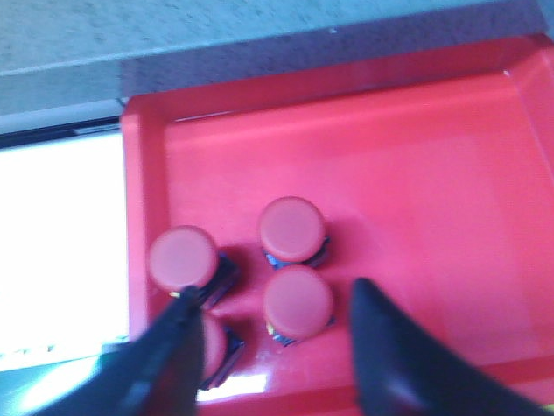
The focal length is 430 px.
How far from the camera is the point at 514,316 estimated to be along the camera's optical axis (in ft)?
0.945

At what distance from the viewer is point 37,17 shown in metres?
0.269

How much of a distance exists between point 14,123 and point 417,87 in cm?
31.9

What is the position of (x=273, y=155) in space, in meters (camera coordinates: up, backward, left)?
(0.041, -0.334, 0.003)

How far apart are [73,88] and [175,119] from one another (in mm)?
82

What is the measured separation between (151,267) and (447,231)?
20.4 cm

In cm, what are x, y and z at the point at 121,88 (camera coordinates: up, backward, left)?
(7.9, -28.6, 10.4)

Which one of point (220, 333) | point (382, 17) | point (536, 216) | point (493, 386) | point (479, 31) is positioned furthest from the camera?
point (536, 216)

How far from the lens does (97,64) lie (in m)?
0.260

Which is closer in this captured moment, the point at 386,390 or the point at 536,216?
the point at 386,390

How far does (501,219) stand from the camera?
310 millimetres

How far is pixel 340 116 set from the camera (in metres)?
0.342

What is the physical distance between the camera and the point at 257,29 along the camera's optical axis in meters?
0.259

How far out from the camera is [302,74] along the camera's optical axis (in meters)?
0.316

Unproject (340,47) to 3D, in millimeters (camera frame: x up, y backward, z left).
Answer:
(103, -277, -41)

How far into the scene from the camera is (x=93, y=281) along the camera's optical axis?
313 millimetres

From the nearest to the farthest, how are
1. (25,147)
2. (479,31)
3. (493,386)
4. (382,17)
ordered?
(493,386) → (382,17) → (479,31) → (25,147)

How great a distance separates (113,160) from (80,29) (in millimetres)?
107

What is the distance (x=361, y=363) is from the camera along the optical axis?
104mm

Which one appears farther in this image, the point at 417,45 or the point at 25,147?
the point at 25,147

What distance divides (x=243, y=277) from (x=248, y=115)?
13.0cm

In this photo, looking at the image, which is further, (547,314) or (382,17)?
(547,314)

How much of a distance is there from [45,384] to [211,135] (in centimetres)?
20.0
